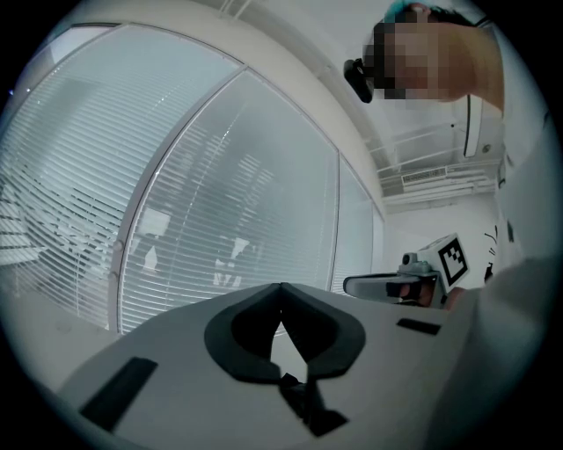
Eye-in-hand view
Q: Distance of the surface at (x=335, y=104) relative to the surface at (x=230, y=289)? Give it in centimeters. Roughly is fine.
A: Best guess: 265 centimeters.
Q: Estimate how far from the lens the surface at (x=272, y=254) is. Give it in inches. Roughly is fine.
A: Approximately 24 inches.
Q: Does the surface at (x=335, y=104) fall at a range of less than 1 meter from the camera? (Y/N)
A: N.
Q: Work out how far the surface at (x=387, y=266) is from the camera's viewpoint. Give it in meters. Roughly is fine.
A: Depth: 2.38 meters.
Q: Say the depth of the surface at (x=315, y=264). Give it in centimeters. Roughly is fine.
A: Depth: 81 centimeters.
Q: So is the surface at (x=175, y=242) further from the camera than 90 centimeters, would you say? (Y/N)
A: N.
